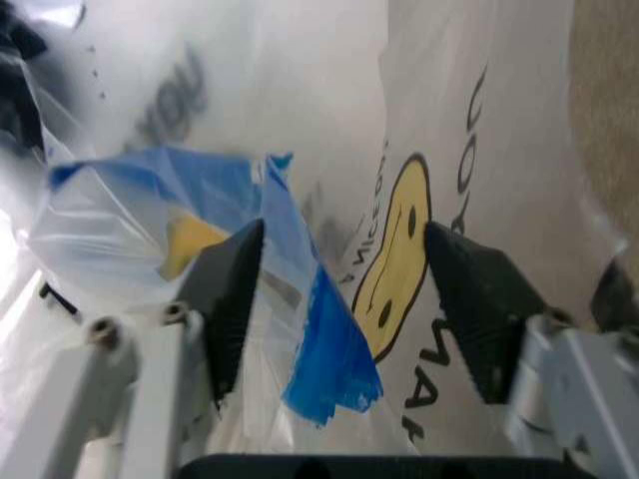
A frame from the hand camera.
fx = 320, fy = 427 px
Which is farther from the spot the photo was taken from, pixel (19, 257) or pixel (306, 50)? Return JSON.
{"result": "pixel (306, 50)"}
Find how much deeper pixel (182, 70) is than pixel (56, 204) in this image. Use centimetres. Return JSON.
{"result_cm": 3.5}
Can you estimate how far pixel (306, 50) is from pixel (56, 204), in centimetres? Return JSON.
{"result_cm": 25.1}
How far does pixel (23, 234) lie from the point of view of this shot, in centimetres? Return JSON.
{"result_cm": 20.8}
